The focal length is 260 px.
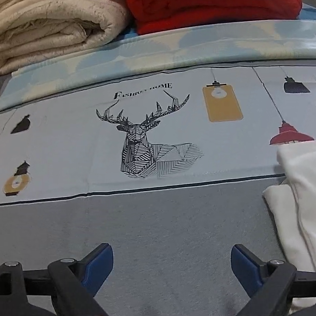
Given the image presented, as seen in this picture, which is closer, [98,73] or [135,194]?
[135,194]

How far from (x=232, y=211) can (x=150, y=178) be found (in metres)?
0.126

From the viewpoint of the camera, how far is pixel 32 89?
67.1 cm

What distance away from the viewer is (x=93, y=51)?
75.5cm

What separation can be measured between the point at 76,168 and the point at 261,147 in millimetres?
299

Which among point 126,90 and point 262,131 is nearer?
point 262,131

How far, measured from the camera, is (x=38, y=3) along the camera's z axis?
66.5 cm

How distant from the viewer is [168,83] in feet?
1.760

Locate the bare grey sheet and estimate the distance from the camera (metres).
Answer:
[145,218], 0.325 metres

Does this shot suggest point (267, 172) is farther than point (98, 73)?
No

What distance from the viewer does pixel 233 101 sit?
45.9cm

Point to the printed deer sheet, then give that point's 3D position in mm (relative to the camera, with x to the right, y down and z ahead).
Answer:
(145, 142), at (-20, -25, 422)

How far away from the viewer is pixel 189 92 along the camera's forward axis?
499 mm

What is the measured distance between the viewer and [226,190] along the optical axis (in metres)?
0.329

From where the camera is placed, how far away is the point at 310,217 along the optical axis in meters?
0.248

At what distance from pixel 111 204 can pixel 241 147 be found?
0.690 ft

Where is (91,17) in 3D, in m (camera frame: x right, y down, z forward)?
(-0.206, -0.434, 0.683)

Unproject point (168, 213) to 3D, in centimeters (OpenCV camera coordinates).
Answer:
(1.3, 7.2, 32.3)

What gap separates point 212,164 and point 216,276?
164mm
